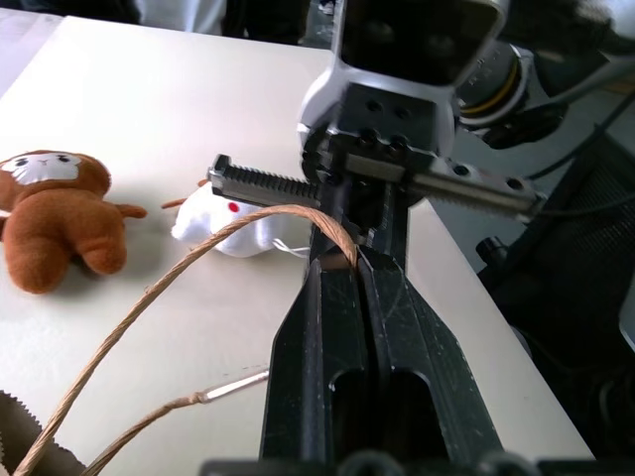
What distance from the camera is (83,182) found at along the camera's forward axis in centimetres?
23.9

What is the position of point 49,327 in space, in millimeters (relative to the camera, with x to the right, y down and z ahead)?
(-139, 45, 207)

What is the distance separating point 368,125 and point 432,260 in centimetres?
18.8

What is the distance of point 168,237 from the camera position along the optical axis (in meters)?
0.267

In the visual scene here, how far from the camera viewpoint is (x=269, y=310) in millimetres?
238

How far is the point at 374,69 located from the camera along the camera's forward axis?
0.438 feet

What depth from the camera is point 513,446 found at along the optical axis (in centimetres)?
20.4

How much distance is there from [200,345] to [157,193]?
0.134 meters

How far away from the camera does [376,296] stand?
7.0cm

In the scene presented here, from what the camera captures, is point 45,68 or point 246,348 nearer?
point 246,348

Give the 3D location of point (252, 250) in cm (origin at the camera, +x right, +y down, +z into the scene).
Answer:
(-3.8, 0.5, 24.9)

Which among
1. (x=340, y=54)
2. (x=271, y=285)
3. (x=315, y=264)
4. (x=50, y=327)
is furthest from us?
(x=271, y=285)

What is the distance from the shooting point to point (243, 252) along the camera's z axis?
0.818 ft

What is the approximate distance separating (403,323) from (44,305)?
22.2 centimetres

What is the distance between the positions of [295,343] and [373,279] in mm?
19

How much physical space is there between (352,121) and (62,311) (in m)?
0.190

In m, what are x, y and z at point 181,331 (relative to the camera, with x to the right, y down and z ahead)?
(-0.073, 0.049, 0.219)

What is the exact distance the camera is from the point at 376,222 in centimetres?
12.8

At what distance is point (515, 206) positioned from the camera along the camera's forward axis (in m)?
0.132

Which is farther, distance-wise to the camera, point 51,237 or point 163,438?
point 51,237

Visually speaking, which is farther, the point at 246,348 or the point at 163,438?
the point at 246,348

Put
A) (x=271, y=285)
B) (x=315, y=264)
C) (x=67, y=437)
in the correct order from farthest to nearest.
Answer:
(x=271, y=285)
(x=67, y=437)
(x=315, y=264)

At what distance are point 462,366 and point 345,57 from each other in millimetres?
108
